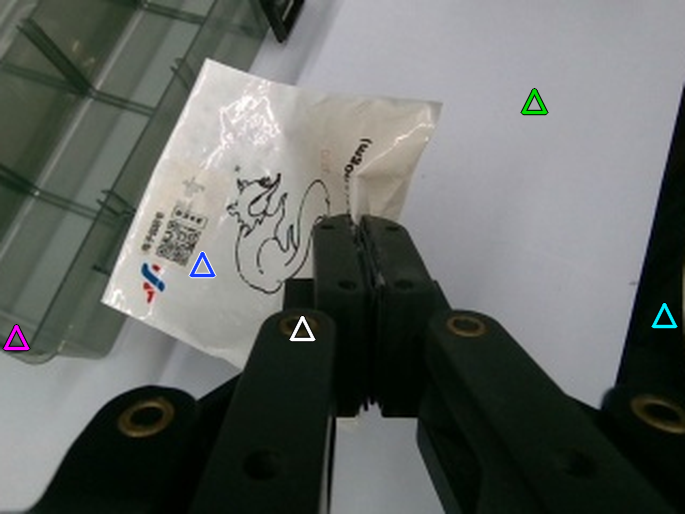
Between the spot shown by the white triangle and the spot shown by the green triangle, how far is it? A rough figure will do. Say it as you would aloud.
one hundred forty-eight millimetres

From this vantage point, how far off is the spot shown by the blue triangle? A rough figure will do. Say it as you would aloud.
one hundred twelve millimetres

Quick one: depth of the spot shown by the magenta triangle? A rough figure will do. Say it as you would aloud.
one hundred sixty-one millimetres

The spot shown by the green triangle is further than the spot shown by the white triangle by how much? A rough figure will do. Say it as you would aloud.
one hundred four millimetres

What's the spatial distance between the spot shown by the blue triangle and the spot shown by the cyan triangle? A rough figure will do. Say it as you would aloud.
one hundred forty-nine millimetres

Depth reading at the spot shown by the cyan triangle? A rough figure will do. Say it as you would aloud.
one hundred fifty-six millimetres

